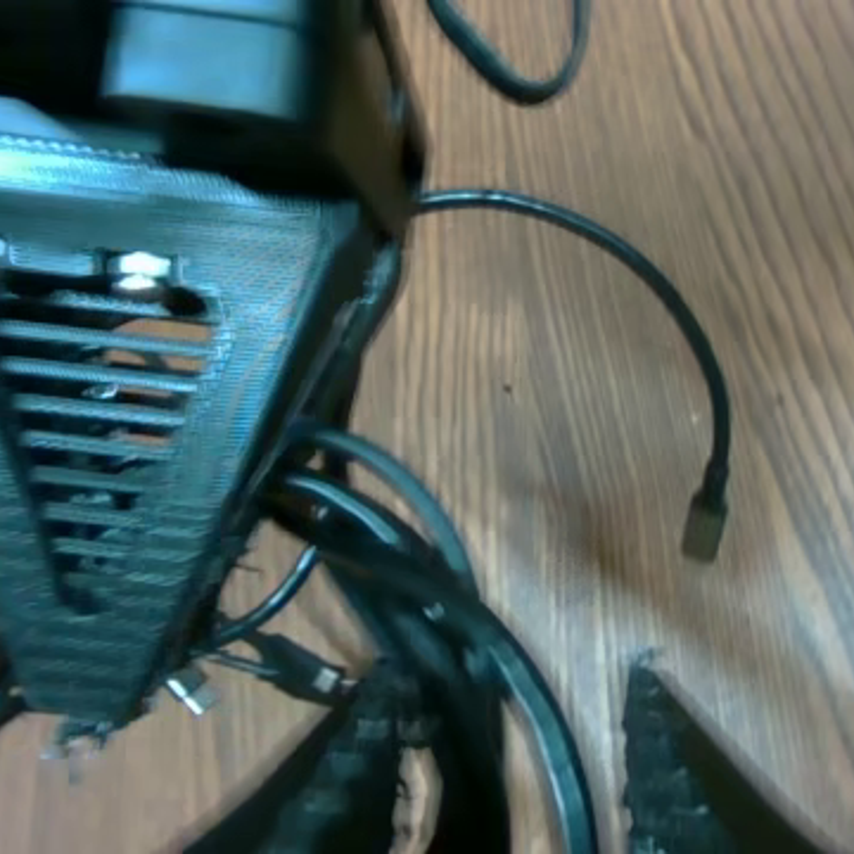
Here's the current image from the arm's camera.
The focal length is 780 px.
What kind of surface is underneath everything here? It's a brown surface with a wood grain pattern.
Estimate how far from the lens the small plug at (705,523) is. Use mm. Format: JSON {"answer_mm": 303}
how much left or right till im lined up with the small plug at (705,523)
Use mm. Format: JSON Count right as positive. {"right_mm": 70}
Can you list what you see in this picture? A dark slotted housing, black cables, cable connectors, dark gripper tips and a wood-grain surface.
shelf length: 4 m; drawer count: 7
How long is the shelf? The shelf is 4 m long.
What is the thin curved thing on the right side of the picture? A black cable with a connector on its end.
